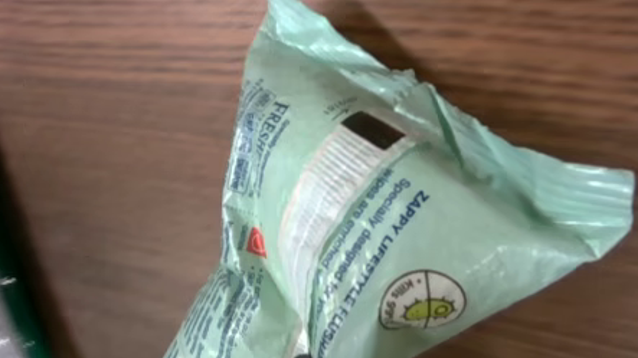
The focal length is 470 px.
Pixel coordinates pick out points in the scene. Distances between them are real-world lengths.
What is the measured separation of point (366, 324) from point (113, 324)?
14.8 centimetres

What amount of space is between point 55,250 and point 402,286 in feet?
0.529

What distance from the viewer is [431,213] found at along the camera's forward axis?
7.0cm

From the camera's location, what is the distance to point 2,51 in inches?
6.29

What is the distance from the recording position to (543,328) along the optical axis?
0.114m

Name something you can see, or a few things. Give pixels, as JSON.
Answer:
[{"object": "white printed strip", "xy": [333, 193]}]

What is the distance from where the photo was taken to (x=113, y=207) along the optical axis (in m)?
0.162

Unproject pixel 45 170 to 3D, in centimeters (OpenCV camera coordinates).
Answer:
(-9.7, -0.3, 17.0)

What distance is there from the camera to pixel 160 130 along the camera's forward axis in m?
0.144

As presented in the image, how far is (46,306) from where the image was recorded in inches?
7.77

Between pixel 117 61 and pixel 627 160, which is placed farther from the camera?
pixel 117 61

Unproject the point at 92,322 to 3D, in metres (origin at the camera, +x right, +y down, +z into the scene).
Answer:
(-0.091, 0.058, 0.189)

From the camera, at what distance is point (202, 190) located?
145 millimetres

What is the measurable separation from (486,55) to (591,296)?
0.063 metres

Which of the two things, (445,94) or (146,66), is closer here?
(445,94)

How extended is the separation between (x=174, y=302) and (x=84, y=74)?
3.18 inches

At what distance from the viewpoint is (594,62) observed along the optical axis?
9.3 cm
